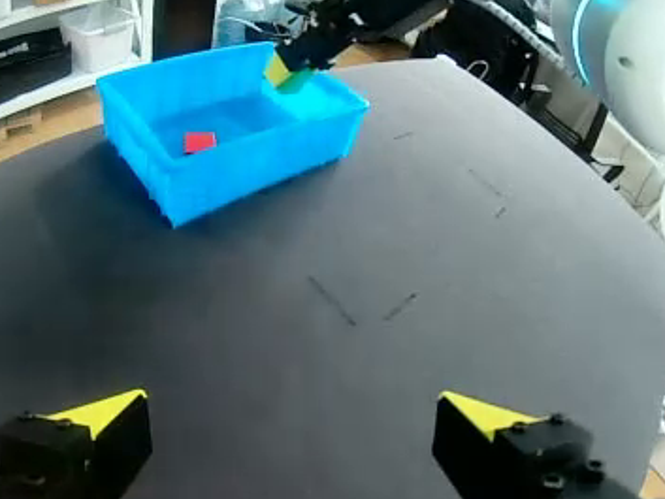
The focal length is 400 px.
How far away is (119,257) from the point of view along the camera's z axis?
0.912ft

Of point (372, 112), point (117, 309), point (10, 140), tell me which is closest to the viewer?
point (117, 309)

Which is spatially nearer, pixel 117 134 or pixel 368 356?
pixel 368 356

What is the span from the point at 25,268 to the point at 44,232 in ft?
0.128

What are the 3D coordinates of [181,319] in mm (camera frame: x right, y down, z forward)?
(-105, 49, 262)

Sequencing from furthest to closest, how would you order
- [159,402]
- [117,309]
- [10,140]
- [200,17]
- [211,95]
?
[200,17], [10,140], [211,95], [117,309], [159,402]

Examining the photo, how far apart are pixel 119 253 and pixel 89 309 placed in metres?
0.055

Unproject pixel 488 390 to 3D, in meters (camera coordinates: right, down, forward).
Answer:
(0.129, 0.113, 0.290)

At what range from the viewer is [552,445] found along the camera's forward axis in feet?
0.217

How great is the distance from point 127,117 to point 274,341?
8.47 inches

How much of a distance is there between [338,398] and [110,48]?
180.7 centimetres

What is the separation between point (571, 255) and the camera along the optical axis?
0.450 meters

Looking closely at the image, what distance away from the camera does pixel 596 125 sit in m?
1.224

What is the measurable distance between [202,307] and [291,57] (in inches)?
8.34

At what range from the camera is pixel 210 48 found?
1930 millimetres

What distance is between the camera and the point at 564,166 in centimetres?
63.2

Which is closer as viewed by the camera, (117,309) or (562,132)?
(117,309)

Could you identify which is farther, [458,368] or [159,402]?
[458,368]

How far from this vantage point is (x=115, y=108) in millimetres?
288

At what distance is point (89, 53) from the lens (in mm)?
1334

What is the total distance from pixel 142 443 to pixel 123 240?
0.775ft

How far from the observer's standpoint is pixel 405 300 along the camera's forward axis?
328 mm

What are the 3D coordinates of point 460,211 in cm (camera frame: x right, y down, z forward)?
(14.5, -4.2, 43.1)
